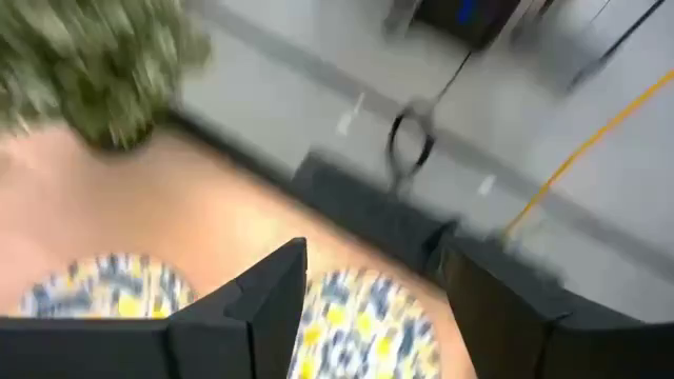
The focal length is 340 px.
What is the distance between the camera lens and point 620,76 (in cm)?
204.9

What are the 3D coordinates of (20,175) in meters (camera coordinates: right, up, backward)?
(-0.282, 0.015, -0.299)

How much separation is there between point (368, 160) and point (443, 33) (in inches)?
42.94

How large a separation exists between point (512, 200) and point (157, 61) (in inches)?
60.02

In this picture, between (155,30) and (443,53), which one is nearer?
(155,30)

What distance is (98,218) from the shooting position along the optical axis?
0.295m

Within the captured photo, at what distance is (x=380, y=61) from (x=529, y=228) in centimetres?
113.6

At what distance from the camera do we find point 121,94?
227mm

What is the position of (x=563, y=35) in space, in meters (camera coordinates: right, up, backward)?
(1.406, 0.985, -2.114)

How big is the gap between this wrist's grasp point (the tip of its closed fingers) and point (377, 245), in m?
0.226

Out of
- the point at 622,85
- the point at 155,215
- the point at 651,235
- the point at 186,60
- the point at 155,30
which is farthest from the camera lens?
the point at 622,85

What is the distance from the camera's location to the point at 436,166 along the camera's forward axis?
147.3cm

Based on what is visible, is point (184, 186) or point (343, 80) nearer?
point (184, 186)

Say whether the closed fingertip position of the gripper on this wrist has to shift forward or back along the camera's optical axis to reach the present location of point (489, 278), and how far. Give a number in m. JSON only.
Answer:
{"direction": "back", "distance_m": 0.033}

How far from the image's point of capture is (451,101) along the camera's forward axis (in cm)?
170.7

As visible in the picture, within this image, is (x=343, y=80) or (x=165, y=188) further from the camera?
(x=343, y=80)

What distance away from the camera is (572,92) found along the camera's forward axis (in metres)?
1.943

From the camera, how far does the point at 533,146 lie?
1669 millimetres

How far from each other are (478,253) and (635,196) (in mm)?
2065

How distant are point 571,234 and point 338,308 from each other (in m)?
1.485

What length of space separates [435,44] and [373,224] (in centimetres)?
202.7

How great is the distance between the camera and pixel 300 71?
1.705m

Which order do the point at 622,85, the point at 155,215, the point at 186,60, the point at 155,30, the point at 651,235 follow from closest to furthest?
the point at 155,30
the point at 186,60
the point at 155,215
the point at 651,235
the point at 622,85

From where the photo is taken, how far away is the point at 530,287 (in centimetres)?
6.9

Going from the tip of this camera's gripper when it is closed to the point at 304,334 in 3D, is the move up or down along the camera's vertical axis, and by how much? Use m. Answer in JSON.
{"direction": "down", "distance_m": 0.100}

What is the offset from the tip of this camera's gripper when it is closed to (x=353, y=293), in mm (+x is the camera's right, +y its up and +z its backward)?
(3, -73, -203)

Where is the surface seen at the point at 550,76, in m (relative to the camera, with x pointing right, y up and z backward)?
(1.237, 0.682, -1.982)
